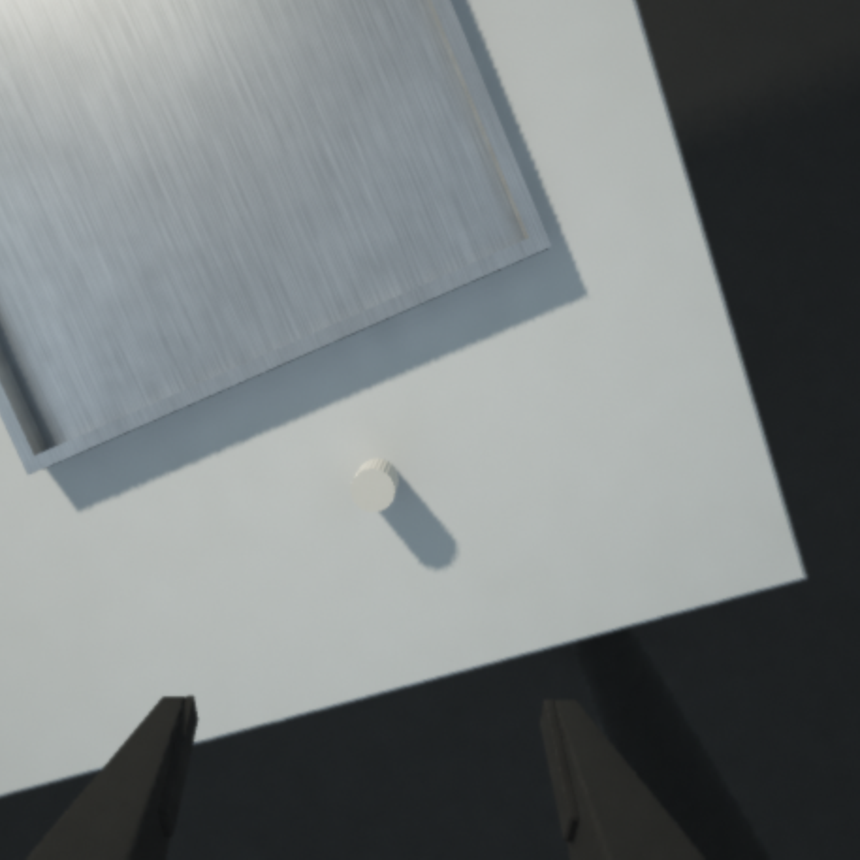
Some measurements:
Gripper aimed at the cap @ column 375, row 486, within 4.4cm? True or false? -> false
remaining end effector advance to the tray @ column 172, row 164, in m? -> 0.259m ahead.
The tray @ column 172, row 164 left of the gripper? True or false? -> true
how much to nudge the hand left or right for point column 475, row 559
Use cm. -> Close to 4.7cm right.
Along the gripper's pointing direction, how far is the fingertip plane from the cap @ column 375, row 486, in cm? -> 17.1cm in the pointing direction.
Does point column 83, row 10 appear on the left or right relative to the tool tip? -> Left, I think.
